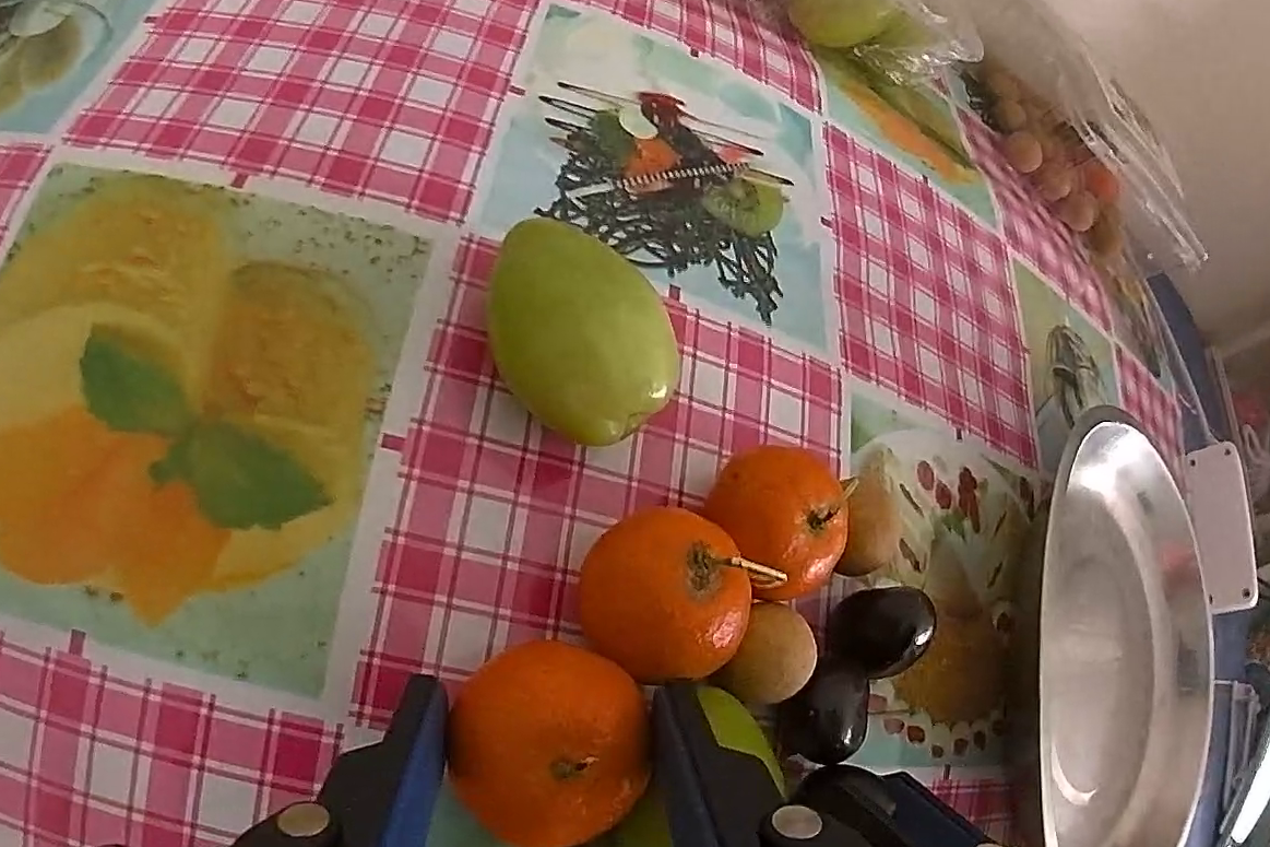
With an aperture of 10 cm, is the gripper wide enough for the green fruit at column 581, row 337? Answer: yes
So if the tangerine at column 550, row 727 were to go to where the green fruit at column 581, row 337 is, what's that move in the camera's left/right, up/down and forward/back? (Unit: centimetres) Use signs: + is right and down and forward. Answer: 0.6, -7.2, 2.1
